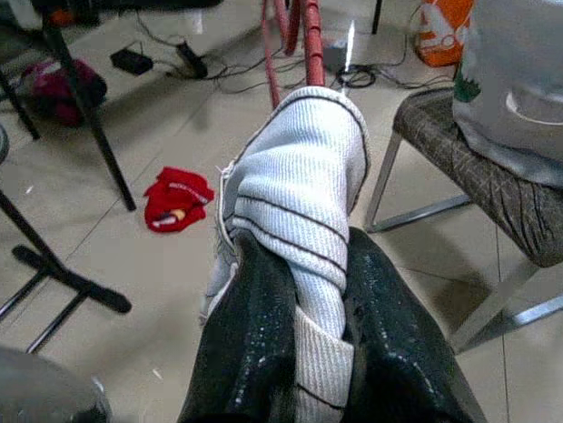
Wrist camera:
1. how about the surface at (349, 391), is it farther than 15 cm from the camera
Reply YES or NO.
NO
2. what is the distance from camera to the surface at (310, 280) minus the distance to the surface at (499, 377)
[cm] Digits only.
-72.8
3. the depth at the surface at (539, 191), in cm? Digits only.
56.2
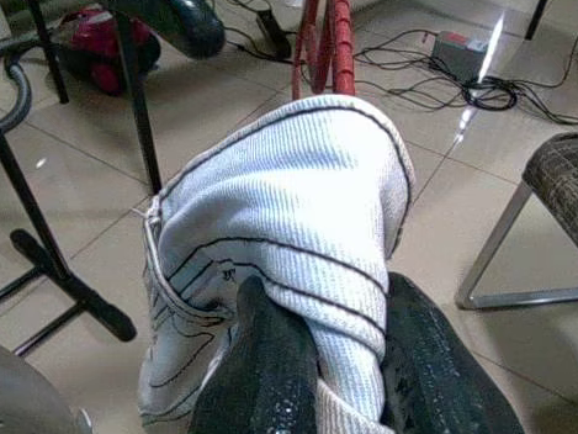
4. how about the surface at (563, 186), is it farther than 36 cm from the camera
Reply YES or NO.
YES
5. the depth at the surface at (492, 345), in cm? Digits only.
95.5
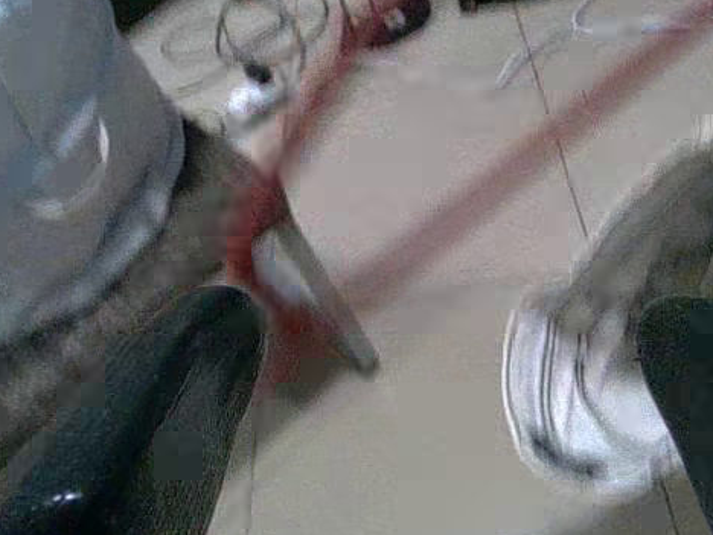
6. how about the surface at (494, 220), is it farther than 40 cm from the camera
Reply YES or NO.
YES
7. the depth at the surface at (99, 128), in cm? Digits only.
56.1
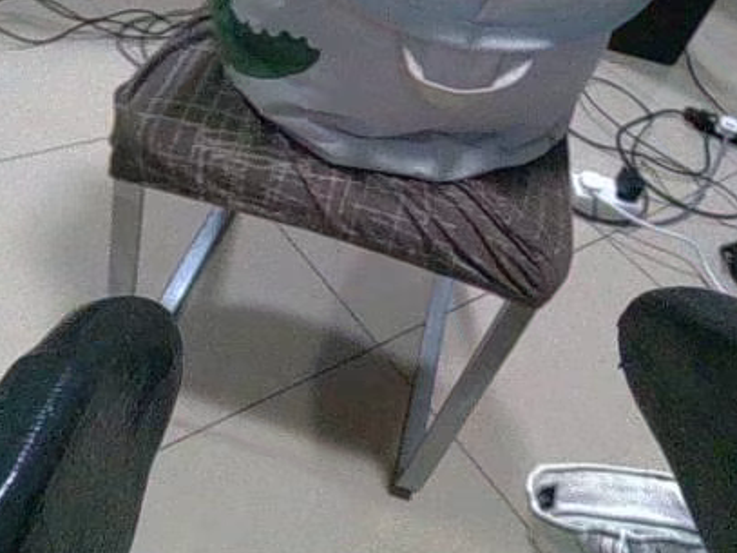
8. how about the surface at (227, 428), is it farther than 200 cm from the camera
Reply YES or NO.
NO
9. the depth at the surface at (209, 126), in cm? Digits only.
61.4
